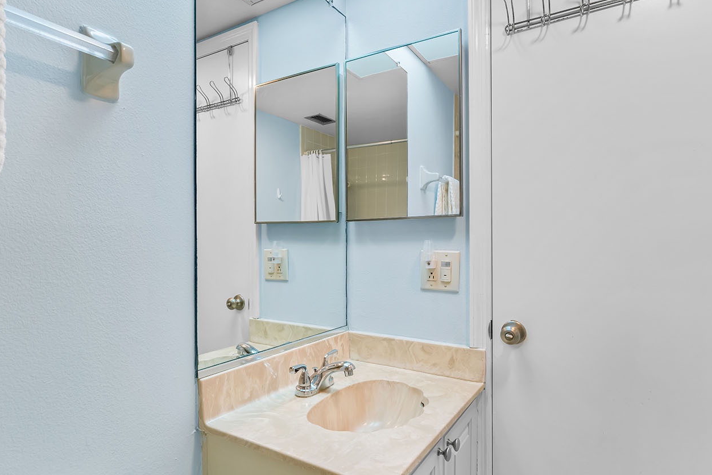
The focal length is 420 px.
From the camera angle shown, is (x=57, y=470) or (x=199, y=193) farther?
(x=199, y=193)

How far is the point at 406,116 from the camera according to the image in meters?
1.51

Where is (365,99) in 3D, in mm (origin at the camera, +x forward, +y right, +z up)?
(1589, 34, 523)

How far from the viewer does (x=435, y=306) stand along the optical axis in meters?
1.48

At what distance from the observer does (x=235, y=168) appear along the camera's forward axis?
1.22m

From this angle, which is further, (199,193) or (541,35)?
(541,35)

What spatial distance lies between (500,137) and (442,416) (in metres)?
0.86

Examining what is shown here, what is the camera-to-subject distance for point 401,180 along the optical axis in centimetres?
152

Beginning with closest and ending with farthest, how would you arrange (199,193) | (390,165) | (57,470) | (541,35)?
(57,470)
(199,193)
(541,35)
(390,165)

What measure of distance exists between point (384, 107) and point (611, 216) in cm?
82

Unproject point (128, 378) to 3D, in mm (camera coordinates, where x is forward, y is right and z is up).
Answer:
(885, -492, -304)

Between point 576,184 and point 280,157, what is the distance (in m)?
0.94

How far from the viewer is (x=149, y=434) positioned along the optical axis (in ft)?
3.04

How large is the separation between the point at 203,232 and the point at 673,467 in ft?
4.56

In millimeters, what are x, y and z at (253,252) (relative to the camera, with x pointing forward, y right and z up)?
(1333, -330, -48)

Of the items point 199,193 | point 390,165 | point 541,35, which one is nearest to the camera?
point 199,193

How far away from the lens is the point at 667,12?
1.14 meters

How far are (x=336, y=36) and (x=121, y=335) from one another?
4.38ft

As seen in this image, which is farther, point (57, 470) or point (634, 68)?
point (634, 68)

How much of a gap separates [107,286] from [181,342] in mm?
237

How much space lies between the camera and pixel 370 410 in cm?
139

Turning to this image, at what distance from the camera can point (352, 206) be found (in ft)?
5.35

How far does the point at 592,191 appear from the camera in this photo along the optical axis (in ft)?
4.02
